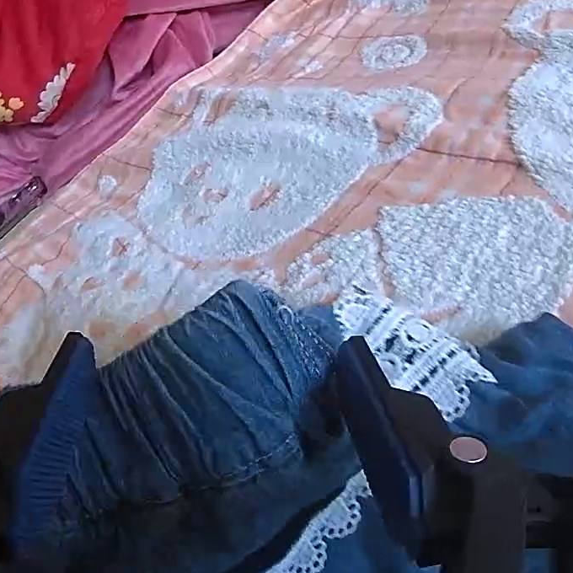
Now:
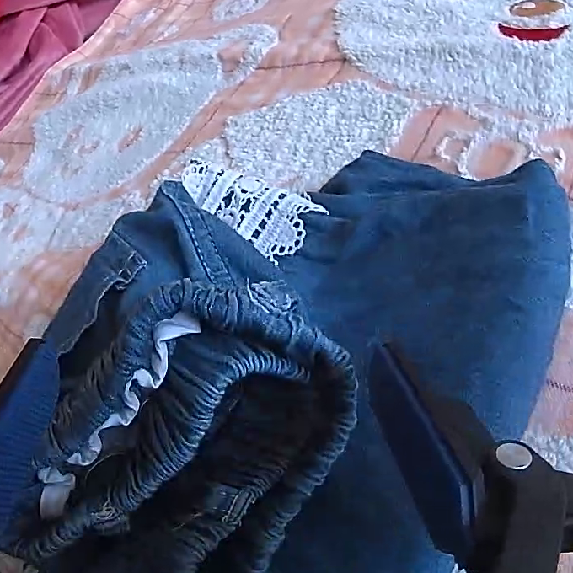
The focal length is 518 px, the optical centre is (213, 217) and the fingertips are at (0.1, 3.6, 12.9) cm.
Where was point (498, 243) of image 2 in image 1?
out of view
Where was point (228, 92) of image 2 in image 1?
[383, 170]
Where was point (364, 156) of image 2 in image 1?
[544, 318]
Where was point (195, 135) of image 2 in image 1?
[344, 217]
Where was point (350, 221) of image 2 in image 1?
[522, 401]
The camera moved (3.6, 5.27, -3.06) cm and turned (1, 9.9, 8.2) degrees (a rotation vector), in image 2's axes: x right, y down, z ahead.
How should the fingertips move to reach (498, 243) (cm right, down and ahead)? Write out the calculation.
In image 1: out of view, so can't triangulate
Estimated depth ≈ 14.3 cm
Right of the camera ≈ 8.8 cm
Down from the camera ≈ 0.8 cm
Offset = (right, down, depth) - fingertips = (8.8, 0.8, 14.3) - (0.1, 3.6, 12.9) = (8.7, -2.8, 1.4) cm
Between the fingers? no
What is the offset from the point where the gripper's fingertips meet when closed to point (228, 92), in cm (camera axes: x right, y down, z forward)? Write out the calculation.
In image 1: (383, 170)
Lens distortion: small
Without the rotation = (383, 170) rotated by (-1, -9.9, -8.2) degrees = (281, 164)
Shift in y = 164 - 92 = 72 px
Pixels from centre = 164 - 217 = -53 px
Depth = (focal length * move down - pixels from centre * move ahead) / shift = (518 * 5.27 - (-53) * (-3.06)) / 72 = (2729.86 - 162.18) / 72 = 2567.68 / 72 = 35.7 cm
Right of the camera ≈ 1.1 cm
Down from the camera ≈ -8.8 cm
Offset = (right, down, depth) - fingertips = (1.1, -8.8, 35.7) - (0.1, 3.6, 12.9) = (1.0, -12.4, 22.8) cm
Between the fingers? no
